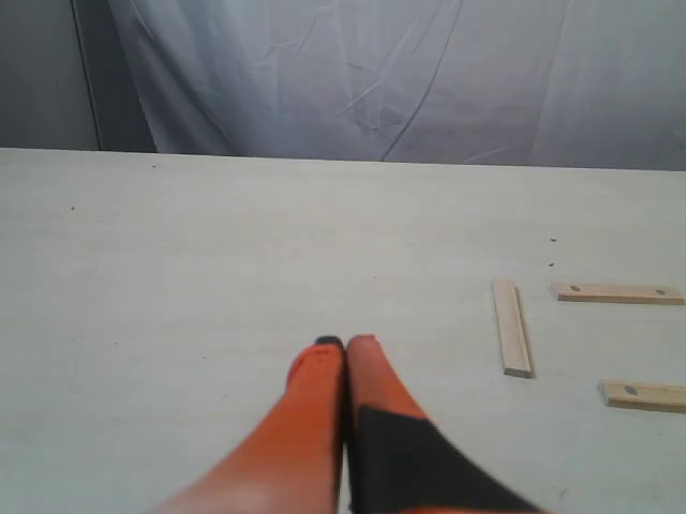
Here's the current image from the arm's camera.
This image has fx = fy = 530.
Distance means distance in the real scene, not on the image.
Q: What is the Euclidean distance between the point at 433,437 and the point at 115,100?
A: 102.6 centimeters
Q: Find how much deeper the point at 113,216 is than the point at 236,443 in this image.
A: 21.7 centimeters
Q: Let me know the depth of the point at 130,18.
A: 80.9 centimeters
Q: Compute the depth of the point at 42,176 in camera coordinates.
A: 59.6 centimeters
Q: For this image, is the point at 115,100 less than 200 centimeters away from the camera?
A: yes
